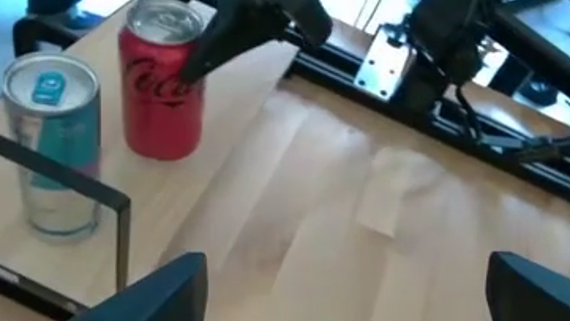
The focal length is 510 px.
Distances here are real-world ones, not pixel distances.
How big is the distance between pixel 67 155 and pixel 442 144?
48.0 centimetres

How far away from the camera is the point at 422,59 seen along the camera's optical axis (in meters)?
0.63

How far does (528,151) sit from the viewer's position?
0.62 meters

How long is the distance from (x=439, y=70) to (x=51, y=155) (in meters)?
0.46

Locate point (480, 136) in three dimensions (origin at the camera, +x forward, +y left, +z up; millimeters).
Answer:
(646, -249, 30)

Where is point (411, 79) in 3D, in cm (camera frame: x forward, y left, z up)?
(64.1, -15.9, 10.0)

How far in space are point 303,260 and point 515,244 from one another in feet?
0.85

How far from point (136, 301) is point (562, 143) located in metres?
0.64

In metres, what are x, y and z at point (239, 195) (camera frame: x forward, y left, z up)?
(0.508, 0.045, -0.035)

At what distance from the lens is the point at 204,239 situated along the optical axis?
46.2 cm

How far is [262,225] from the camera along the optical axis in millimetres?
491

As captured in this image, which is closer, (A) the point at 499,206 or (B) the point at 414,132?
(A) the point at 499,206

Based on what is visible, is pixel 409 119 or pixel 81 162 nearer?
pixel 81 162

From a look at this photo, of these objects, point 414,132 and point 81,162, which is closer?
point 81,162

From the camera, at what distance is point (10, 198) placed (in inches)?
15.26

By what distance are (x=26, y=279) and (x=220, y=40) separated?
0.21 meters

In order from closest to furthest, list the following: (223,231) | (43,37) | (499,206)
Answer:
(223,231)
(43,37)
(499,206)

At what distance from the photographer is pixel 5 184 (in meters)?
0.40

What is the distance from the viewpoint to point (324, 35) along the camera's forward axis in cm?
33.3

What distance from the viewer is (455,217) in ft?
1.87

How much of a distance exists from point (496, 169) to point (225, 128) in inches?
14.32

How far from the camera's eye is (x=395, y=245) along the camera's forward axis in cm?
51.8

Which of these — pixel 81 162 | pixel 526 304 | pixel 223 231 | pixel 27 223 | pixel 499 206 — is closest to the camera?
pixel 526 304
